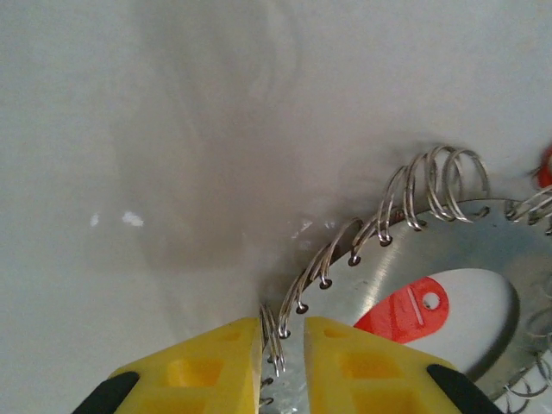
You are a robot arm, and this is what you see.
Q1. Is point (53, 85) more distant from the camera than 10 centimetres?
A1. no

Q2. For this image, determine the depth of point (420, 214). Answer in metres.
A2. 0.106 metres

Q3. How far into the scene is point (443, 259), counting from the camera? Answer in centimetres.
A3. 11.7 centimetres

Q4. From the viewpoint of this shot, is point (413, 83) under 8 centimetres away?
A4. no

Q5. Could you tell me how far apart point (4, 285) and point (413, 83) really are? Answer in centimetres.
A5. 13.0 centimetres

